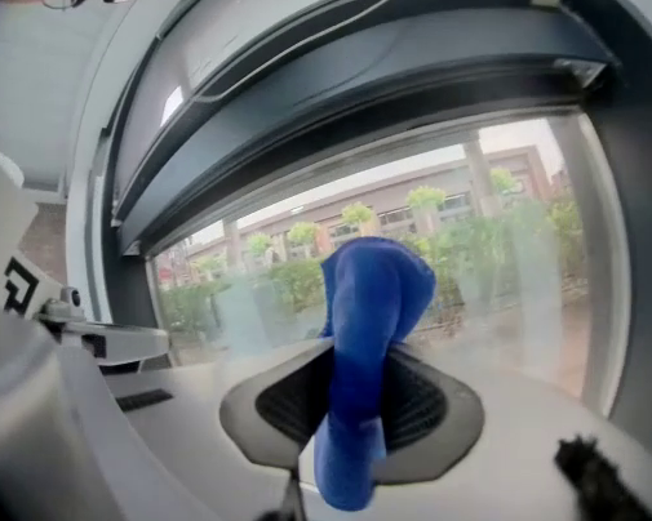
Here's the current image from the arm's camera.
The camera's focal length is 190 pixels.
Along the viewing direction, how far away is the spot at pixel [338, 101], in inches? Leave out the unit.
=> 4.6
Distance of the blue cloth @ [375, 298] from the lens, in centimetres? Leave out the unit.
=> 8.8
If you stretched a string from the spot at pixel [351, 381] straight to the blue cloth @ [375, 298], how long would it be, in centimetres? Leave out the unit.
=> 3.9
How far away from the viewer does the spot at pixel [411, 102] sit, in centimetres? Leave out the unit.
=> 12.4
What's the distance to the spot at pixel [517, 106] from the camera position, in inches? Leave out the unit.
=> 3.7
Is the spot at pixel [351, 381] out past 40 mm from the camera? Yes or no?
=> Yes.
